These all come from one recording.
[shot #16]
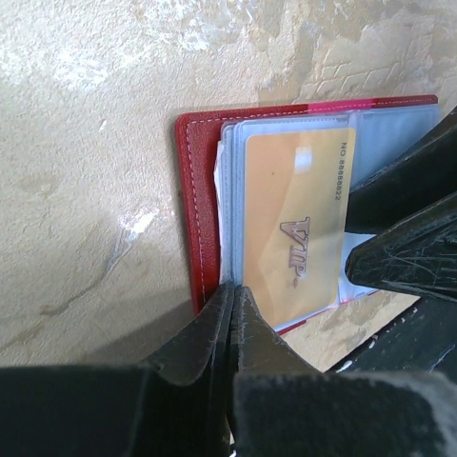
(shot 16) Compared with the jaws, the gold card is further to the right in the image.
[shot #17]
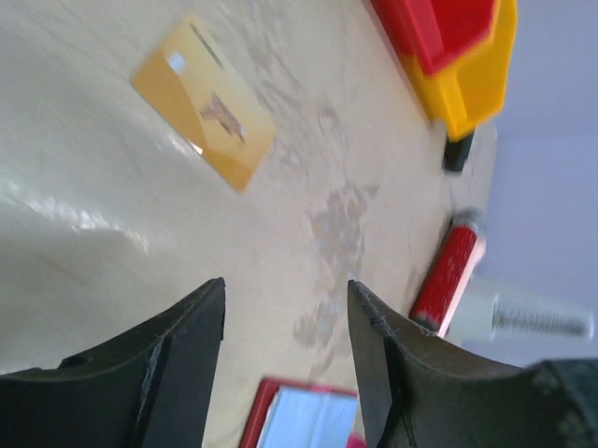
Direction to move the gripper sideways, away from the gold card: right.
